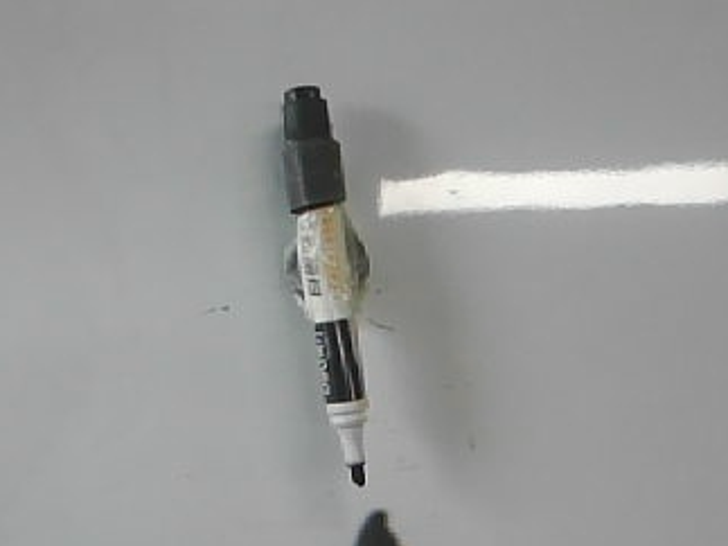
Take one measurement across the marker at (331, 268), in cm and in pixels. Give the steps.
Actual span ~ 13.7 cm
Edges: (312, 87), (354, 485)
Span in pixels = sqrt((354 - 312)**2 + (485 - 87)**2) = 400 px
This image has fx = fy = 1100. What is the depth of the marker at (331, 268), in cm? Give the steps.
Distance = focal length * actual span / span in pixels = 1100 * 13.7 / 400 = 37.7 cm
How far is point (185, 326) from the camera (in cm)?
40.3
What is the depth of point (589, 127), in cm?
39.1
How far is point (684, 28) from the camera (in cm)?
38.6
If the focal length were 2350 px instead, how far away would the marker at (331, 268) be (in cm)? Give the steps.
Distance = focal length * actual span / span in pixels = 2350 * 13.7 / 400 = 80.5 cm
